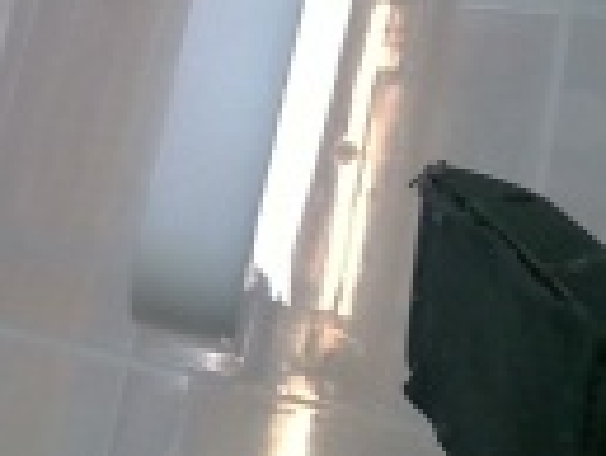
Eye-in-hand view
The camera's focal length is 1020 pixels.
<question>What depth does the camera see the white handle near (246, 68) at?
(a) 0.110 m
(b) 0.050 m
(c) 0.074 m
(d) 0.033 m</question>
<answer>(a) 0.110 m</answer>
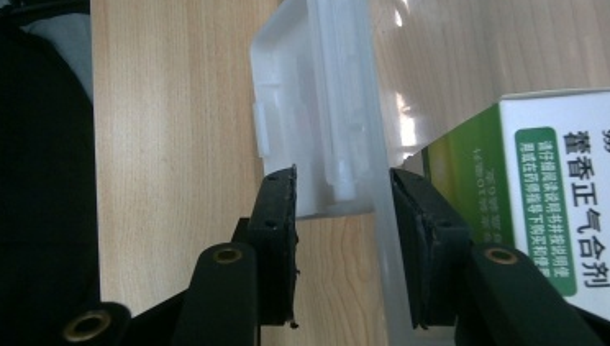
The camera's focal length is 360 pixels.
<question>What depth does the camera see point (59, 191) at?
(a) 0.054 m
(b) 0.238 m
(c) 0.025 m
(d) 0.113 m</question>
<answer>(b) 0.238 m</answer>
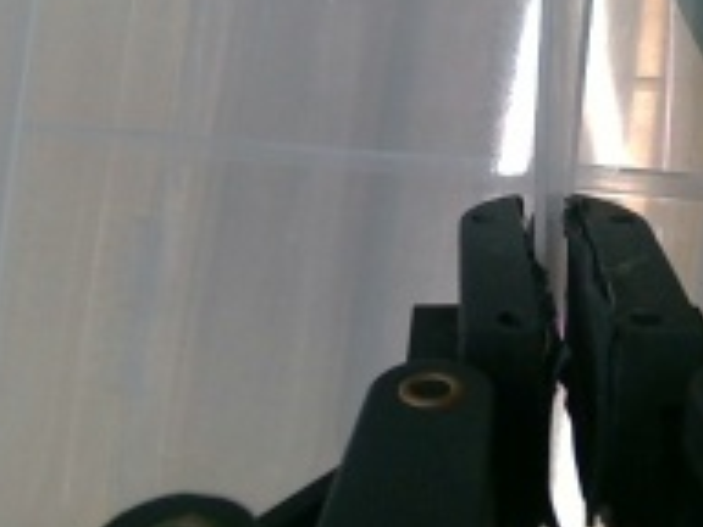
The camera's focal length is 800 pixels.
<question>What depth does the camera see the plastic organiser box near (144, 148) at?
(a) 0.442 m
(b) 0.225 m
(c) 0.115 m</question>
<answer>(b) 0.225 m</answer>
